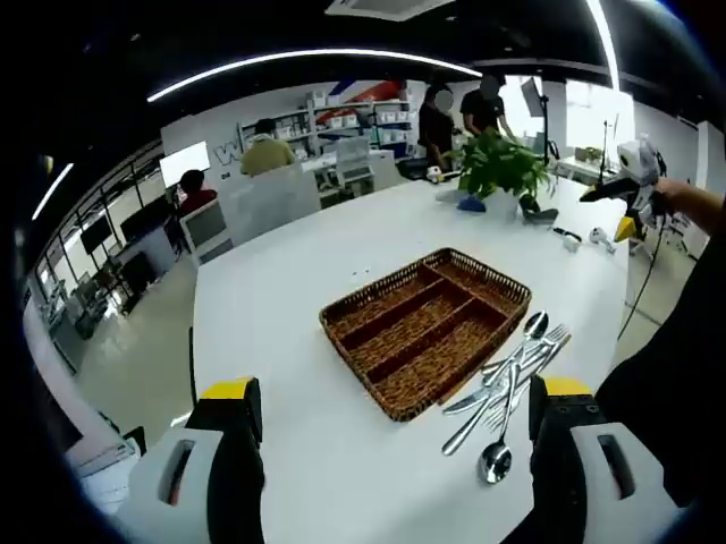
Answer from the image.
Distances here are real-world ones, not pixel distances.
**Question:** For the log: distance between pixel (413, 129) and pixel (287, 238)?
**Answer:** It's about 223.3in.

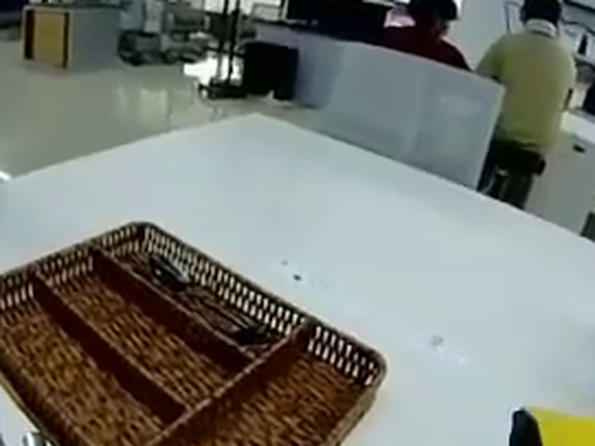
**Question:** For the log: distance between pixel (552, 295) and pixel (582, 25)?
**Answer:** It's about 199.6in.

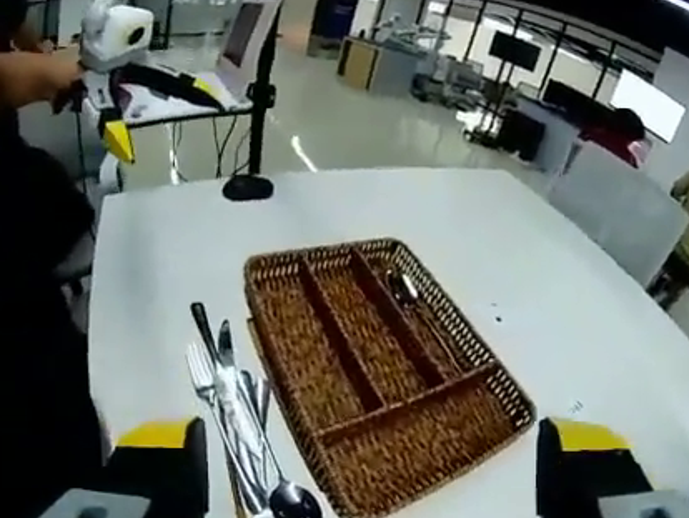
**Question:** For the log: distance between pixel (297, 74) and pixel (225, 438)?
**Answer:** It's about 242.1in.

